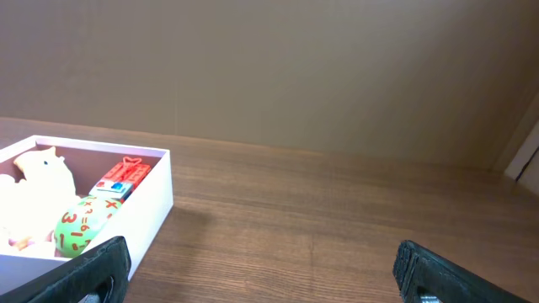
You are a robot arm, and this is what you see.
sensor-to-green ball distance ... 24.3 cm
left or right from the fingertips to the green ball ... left
